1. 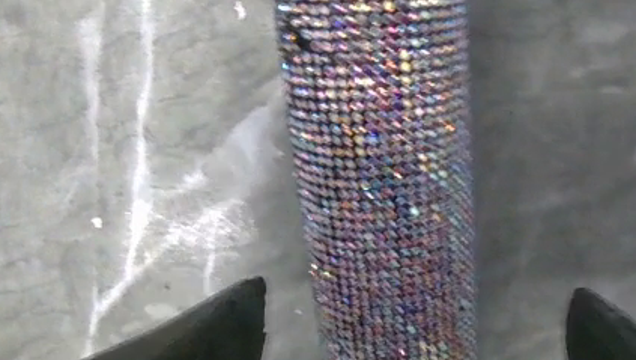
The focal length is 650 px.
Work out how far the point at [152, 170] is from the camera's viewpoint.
about 0.176m

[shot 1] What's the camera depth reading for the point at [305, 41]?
about 0.126m

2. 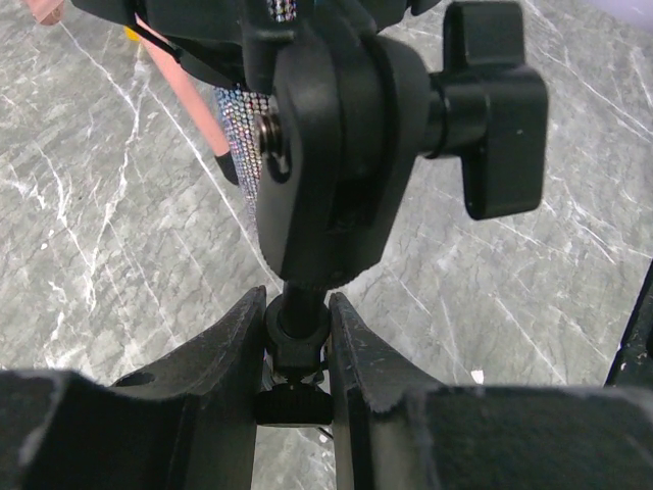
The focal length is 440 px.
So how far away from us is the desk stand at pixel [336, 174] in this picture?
about 0.069m

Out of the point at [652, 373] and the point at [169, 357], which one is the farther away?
the point at [652, 373]

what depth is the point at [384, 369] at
about 0.083m

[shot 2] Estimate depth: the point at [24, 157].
about 0.327m

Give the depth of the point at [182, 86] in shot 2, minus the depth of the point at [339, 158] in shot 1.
0.151m

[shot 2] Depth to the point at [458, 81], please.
about 0.079m

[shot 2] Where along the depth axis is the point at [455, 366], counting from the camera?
about 0.288m

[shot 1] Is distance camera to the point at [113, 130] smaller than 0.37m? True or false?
true

